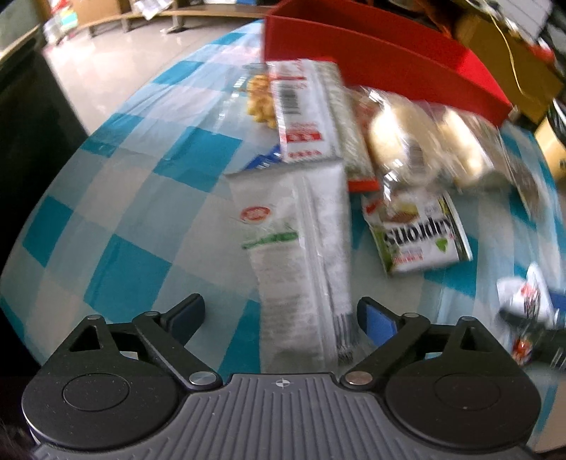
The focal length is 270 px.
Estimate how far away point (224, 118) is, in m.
0.210
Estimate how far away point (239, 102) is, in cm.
22.0
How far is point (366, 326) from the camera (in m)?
0.125
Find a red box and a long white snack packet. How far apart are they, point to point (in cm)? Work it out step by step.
Red box: pixel (382, 50), depth ≈ 18.9 cm
Long white snack packet: pixel (293, 210), depth ≈ 13.6 cm
Difference in the image plane ≈ 18.4 cm
Depth difference = 18.9 − 13.6 = 5.3 cm
Distance = √(difference in the image plane² + depth difference²) = √(18.4² + 5.3²) = 19.1 cm
